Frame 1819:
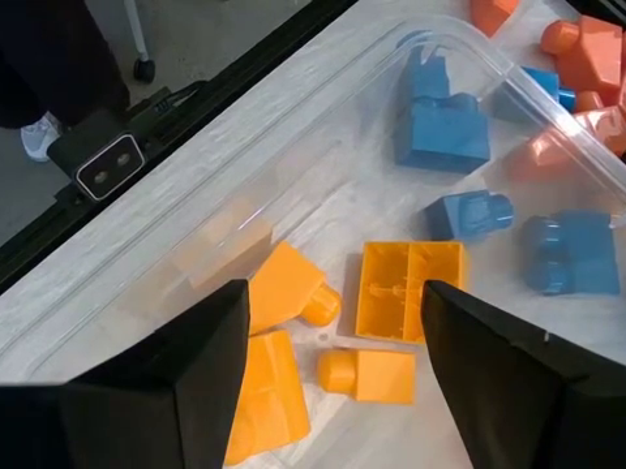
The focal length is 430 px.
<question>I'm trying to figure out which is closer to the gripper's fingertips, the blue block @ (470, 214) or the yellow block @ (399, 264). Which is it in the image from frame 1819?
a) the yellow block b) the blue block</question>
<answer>a</answer>
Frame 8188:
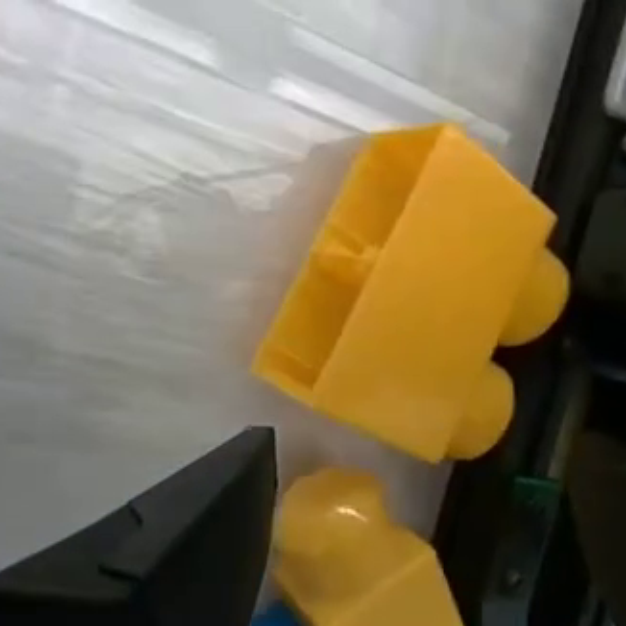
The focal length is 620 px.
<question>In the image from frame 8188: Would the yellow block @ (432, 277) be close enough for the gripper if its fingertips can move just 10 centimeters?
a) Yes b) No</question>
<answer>a</answer>
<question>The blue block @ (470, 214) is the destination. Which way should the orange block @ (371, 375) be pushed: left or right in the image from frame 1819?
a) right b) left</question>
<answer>a</answer>
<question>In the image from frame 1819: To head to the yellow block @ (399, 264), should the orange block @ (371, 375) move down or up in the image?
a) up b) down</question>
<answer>a</answer>
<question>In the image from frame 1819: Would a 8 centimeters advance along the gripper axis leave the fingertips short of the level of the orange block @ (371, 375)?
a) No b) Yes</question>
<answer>b</answer>
